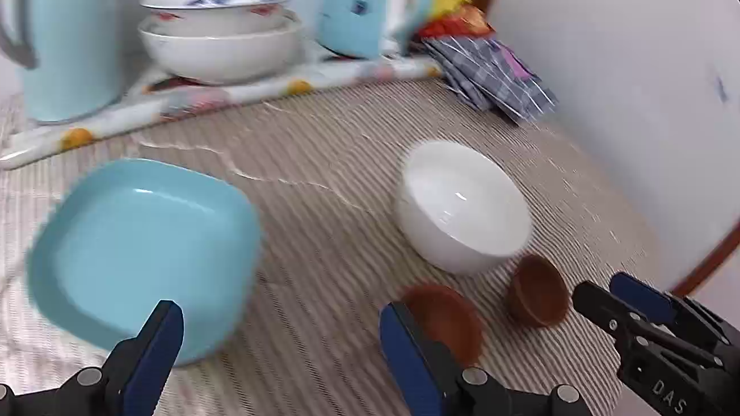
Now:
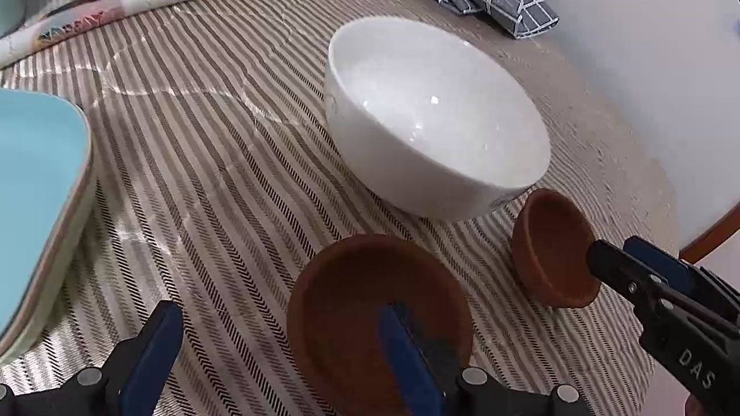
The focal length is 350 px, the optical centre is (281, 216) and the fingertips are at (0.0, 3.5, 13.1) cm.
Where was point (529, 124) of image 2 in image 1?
[519, 211]
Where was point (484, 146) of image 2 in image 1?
[489, 227]
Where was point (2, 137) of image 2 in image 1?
[166, 201]
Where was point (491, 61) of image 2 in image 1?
[496, 166]
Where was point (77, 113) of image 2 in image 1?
[237, 193]
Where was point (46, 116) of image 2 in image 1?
[209, 191]
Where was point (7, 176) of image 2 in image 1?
[171, 232]
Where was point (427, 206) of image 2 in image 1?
[455, 267]
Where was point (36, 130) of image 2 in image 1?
[197, 201]
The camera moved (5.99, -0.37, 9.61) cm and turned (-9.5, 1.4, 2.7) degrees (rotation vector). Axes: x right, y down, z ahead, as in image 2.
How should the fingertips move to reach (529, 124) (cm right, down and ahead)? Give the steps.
Same point in image 1: (519, 211)
Lens distortion: too large to triangulate
Estimated depth ≈ 14.8 cm
Right of the camera ≈ 13.3 cm
Down from the camera ≈ -4.9 cm
From the fingertips = (right, down, depth) − fingertips = (13.3, -4.9, 14.8) − (0.0, 3.5, 13.1) = (13.3, -8.4, 1.7) cm
Between the fingers? no
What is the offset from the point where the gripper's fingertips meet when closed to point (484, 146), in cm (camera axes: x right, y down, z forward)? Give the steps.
Same point in image 1: (489, 227)
Lens distortion: too large to triangulate
Estimated depth ≈ 16.8 cm
Right of the camera ≈ 11.3 cm
Down from the camera ≈ -3.9 cm
From the fingertips = (right, down, depth) − fingertips = (11.3, -3.9, 16.8) − (0.0, 3.5, 13.1) = (11.3, -7.4, 3.7) cm
Between the fingers? no
